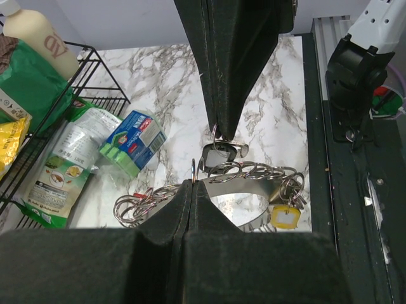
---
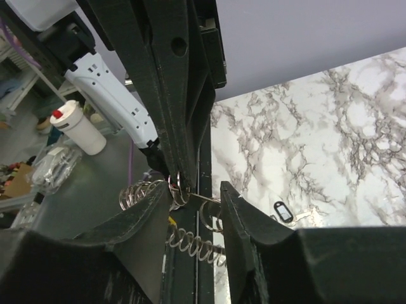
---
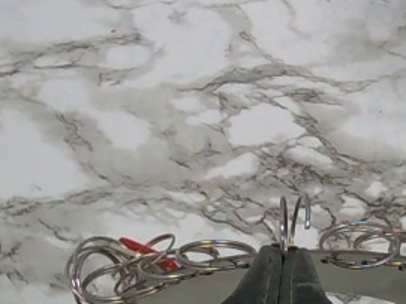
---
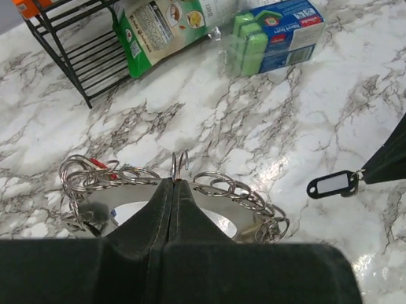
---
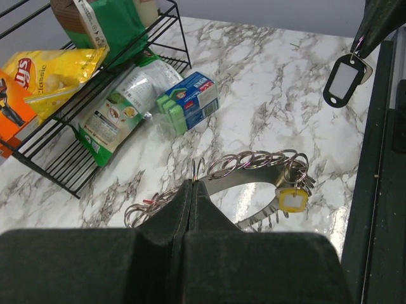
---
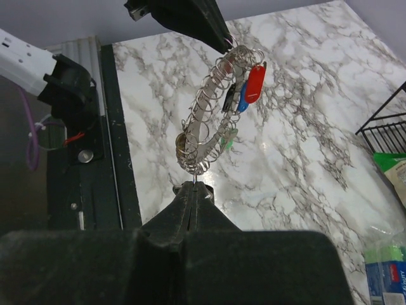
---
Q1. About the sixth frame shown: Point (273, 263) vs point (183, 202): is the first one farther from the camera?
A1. no

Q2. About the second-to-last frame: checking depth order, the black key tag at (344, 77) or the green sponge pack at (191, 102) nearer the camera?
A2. the black key tag

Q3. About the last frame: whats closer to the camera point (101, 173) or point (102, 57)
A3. point (101, 173)

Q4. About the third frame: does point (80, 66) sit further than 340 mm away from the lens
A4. yes

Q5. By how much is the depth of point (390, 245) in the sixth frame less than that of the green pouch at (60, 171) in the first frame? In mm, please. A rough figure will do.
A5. 104 mm

